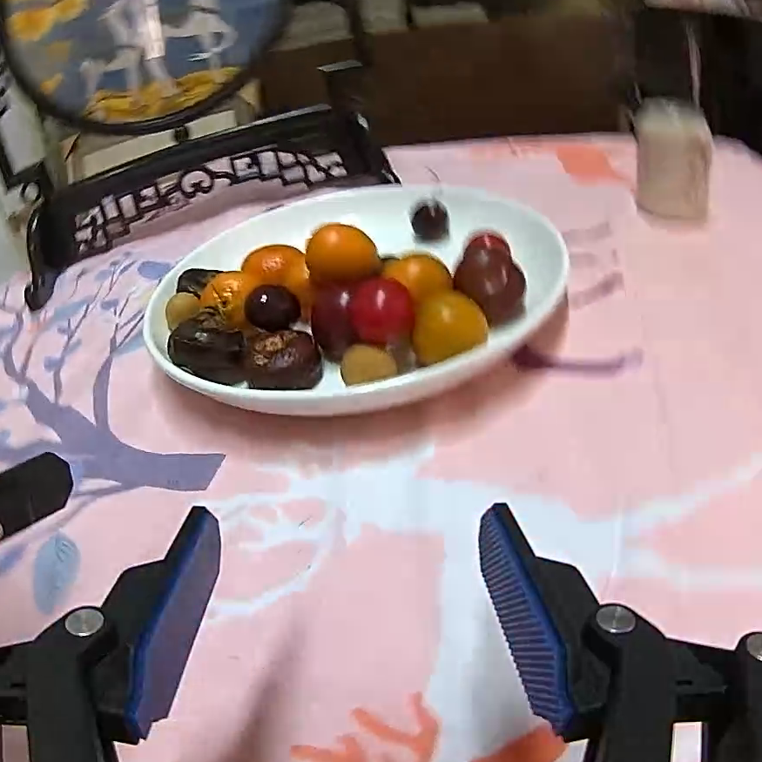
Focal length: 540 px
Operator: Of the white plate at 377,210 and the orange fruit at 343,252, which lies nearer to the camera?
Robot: The orange fruit.
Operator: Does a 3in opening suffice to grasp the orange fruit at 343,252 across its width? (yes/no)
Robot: Yes.
